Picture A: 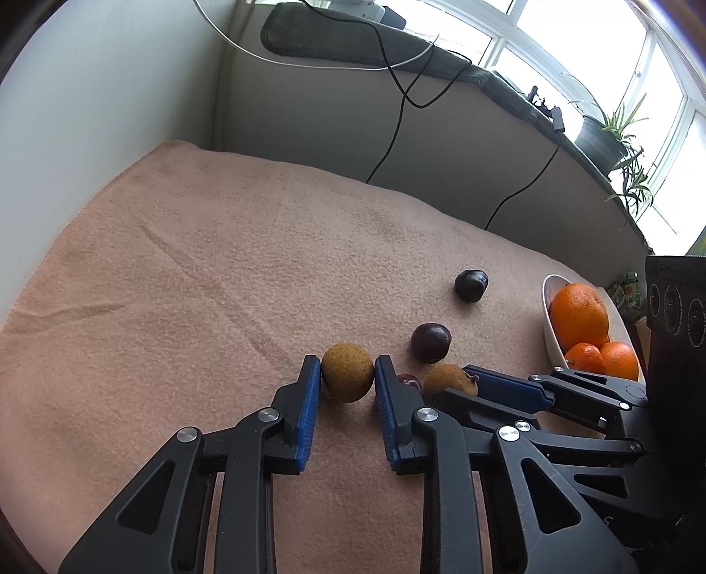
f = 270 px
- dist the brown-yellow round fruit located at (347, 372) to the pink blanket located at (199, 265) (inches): 4
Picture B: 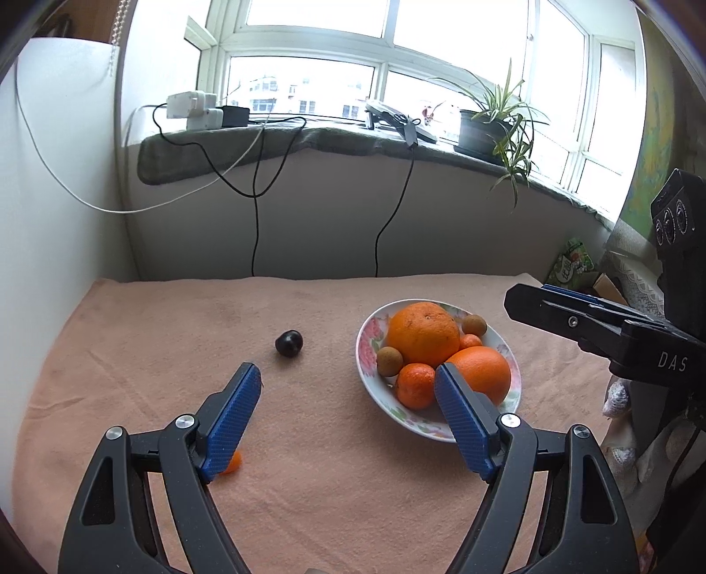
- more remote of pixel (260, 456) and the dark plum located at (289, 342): dark plum located at (289, 342)
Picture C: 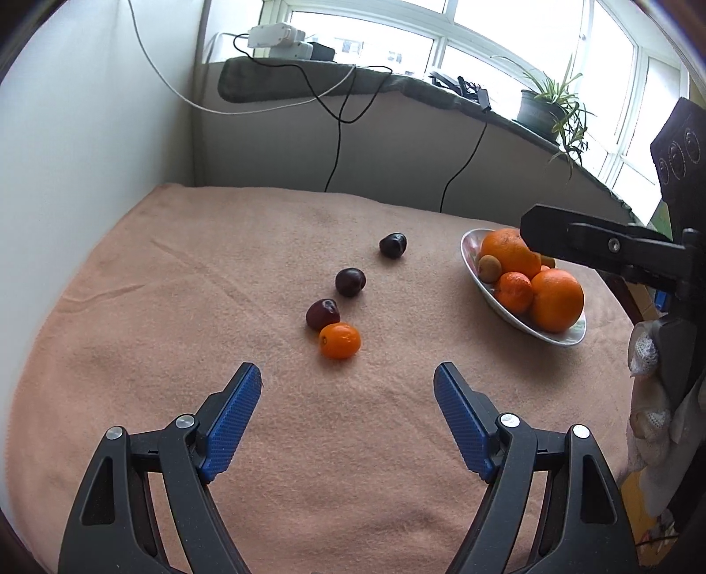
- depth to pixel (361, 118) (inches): 16
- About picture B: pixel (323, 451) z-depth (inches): 8
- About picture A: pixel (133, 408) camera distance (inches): 3
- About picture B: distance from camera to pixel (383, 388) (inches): 9
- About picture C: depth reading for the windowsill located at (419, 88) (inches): 14
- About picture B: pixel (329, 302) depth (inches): 13
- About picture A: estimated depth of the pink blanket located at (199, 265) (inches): 6
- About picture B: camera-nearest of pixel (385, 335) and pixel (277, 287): pixel (385, 335)
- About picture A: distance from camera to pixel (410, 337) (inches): 6
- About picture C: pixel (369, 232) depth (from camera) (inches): 12
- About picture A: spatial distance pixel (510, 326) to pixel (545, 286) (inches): 2
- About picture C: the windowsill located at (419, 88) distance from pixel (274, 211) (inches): 14
